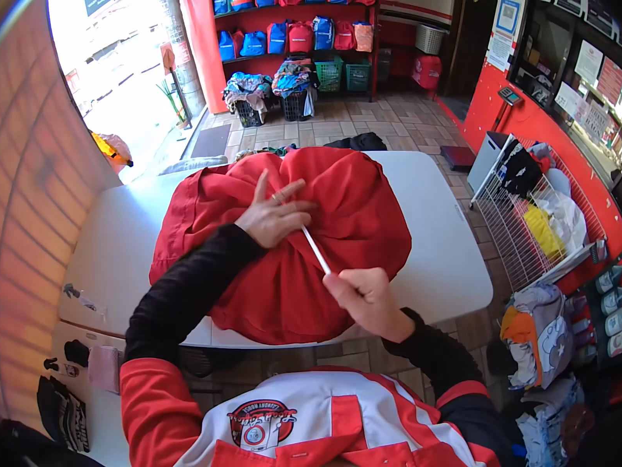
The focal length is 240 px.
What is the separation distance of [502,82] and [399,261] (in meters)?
2.472

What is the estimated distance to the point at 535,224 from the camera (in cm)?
101.5

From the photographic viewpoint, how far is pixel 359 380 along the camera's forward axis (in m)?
0.239

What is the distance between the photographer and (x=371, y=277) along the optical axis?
237 mm

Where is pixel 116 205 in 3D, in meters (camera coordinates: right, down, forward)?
(-1.121, -0.159, 1.025)

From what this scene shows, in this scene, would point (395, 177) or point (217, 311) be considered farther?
point (395, 177)

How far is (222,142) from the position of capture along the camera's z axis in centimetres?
237.9

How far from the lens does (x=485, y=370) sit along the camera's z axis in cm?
103.4

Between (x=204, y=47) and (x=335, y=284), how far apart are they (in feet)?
10.026

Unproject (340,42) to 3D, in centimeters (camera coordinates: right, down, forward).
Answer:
(32.9, -218.1, 207.1)

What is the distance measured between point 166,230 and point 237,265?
0.174m

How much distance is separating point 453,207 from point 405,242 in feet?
1.861

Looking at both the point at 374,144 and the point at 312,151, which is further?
the point at 374,144

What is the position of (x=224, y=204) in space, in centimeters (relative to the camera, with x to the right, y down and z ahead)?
(-15.2, -5.0, 39.6)

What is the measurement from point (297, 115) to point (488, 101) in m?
2.149

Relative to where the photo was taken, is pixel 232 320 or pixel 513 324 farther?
pixel 513 324

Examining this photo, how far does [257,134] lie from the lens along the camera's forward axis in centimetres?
238.4

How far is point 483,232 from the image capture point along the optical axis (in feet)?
5.229

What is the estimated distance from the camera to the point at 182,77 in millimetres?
2703

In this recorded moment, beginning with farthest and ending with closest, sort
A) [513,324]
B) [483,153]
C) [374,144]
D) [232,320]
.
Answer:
[483,153], [374,144], [513,324], [232,320]

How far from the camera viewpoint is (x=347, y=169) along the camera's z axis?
0.369 meters

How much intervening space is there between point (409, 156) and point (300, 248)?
2.629 ft

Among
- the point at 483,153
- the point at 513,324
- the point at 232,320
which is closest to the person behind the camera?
the point at 232,320
